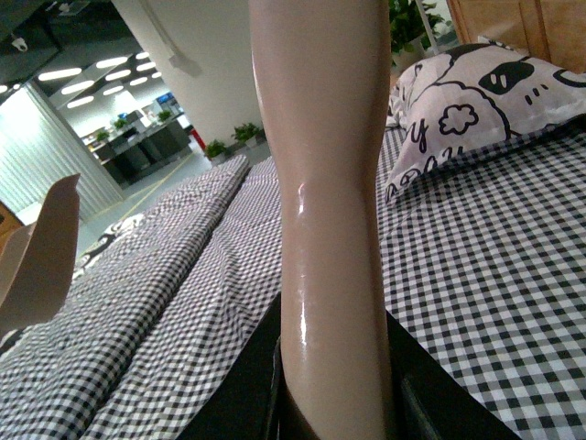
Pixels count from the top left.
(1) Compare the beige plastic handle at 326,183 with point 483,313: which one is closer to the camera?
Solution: The beige plastic handle at 326,183
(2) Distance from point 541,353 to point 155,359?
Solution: 692 mm
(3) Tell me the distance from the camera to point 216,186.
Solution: 1521 mm
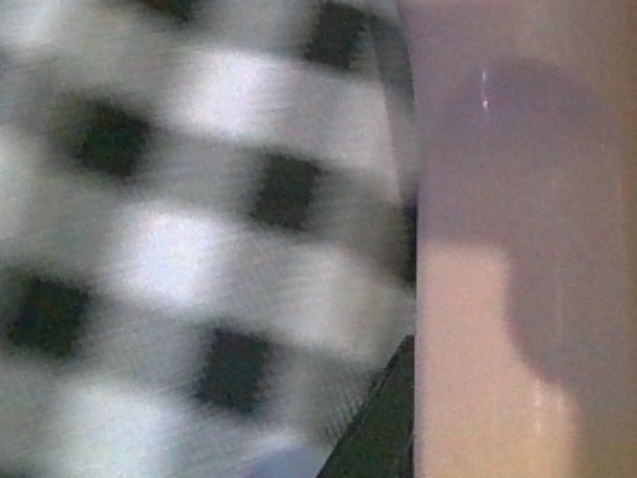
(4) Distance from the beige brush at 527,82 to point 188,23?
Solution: 65 mm
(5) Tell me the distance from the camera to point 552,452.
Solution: 72 mm
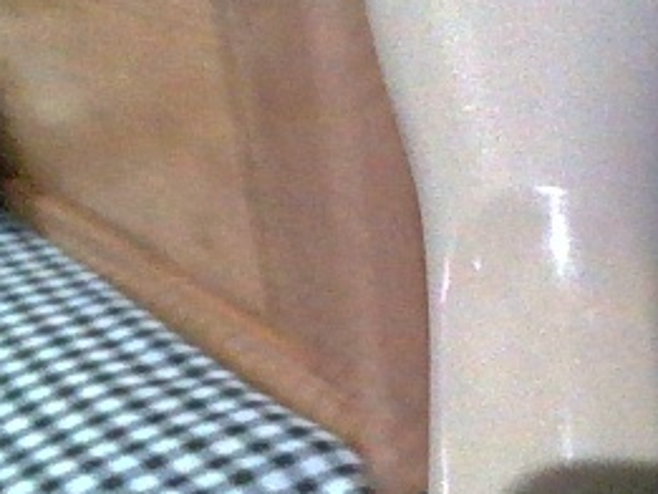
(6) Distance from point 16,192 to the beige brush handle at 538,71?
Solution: 767 mm
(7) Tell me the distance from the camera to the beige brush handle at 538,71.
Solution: 89 mm
